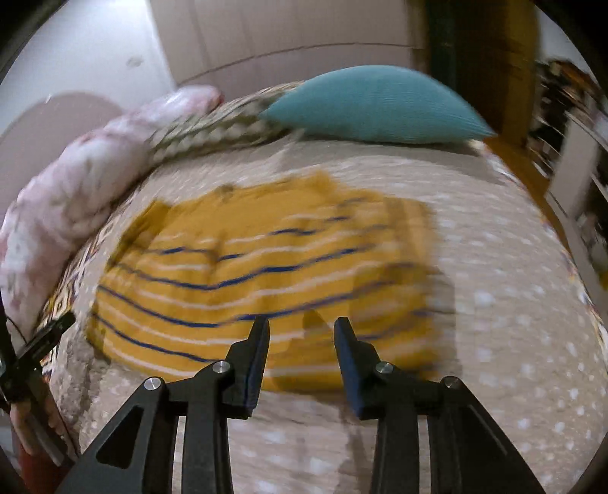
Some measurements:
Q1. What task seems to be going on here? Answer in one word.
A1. Folding

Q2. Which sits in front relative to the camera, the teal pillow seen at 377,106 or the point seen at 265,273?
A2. The point seen at 265,273.

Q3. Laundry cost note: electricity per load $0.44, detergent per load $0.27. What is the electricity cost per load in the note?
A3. The electricity cost per load is $0.44.

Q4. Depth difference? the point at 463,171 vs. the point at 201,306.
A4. 3.3 inches.

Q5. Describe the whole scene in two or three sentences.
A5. A striped knit garment is spread out on a bed with a pale patterned cover, with pillows and a floral bundle of bedding toward the back and left. Two dark gripper fingers reach in from the bottom of the view, and part of another dark device shows at the left edge. Cluttered shelves and a wooden door or cabinet are visible at the back right.

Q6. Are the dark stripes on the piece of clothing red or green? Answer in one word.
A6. Blue

